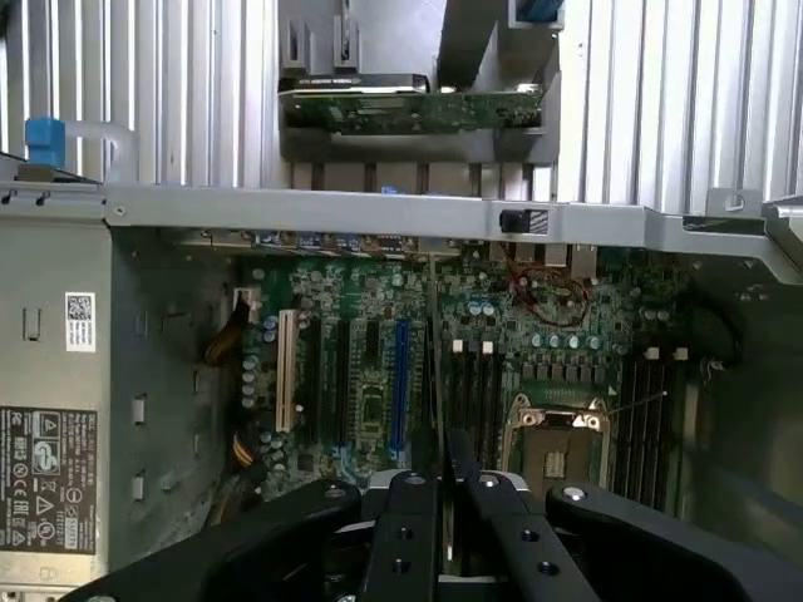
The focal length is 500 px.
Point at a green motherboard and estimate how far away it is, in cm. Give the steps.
Location: (341, 331)
Edges: (242, 377), (622, 370)
Span in the image = √((622 - 242)² + (377 - 370)²) = 380 px
Physical span ≈ 27.4 cm
Distance from the camera = focal length · physical span / span in the image = 500 · 27.4 / 380 = 36.1 cm
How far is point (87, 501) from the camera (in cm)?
21.4
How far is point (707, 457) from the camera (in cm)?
33.0
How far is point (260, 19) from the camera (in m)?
0.365
